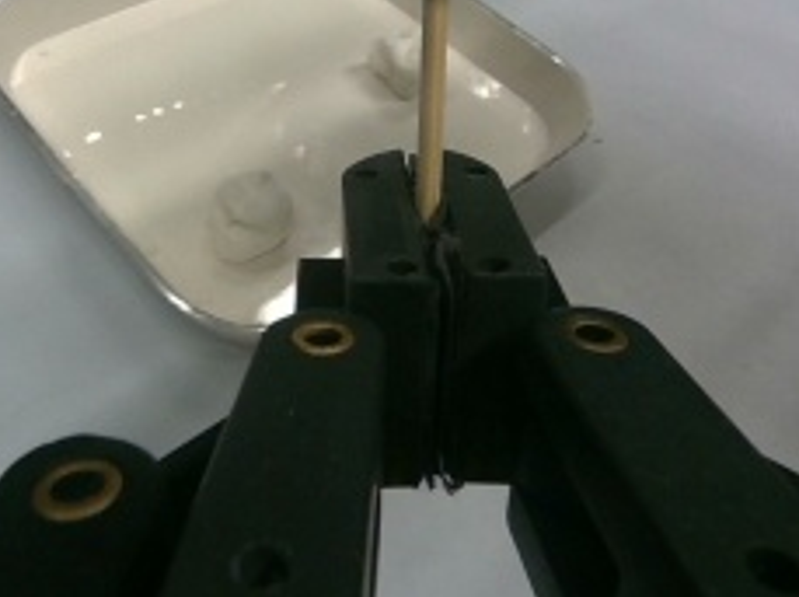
the lumpy white marshmallow located at (x=252, y=214) physical width (centimetres): 2
the tray distance to camera (centimetres): 25
spatial distance the tray located at (x=176, y=57) to the lumpy white marshmallow located at (x=252, y=214) (centimetres): 7
